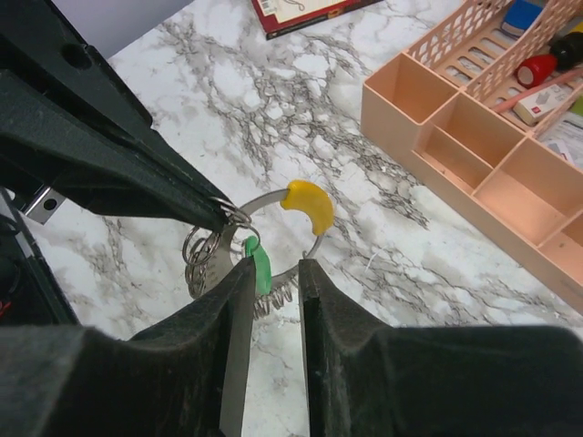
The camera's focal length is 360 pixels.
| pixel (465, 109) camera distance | 14.9 inches |
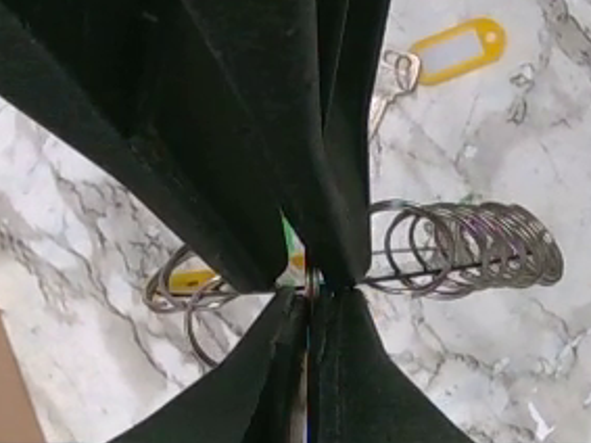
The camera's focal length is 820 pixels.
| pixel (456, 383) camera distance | 15.1 inches |
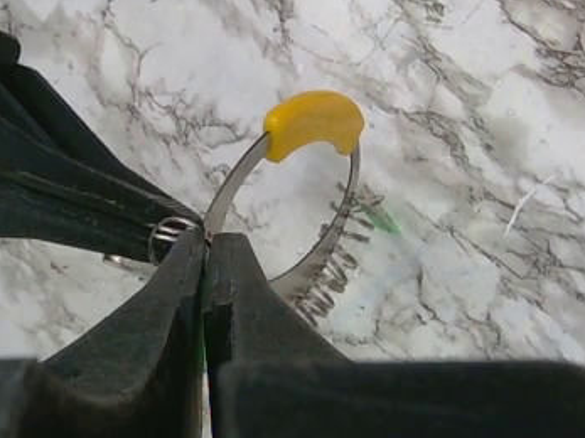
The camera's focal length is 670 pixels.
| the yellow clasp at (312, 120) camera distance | 7.9 inches |
